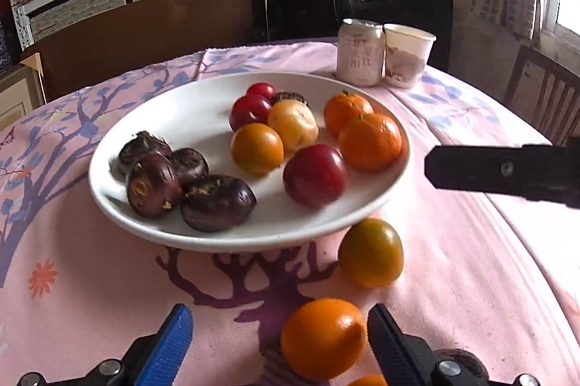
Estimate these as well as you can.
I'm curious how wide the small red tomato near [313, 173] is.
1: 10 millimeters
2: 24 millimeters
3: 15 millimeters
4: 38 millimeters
4
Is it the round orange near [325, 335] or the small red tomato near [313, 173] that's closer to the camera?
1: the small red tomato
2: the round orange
2
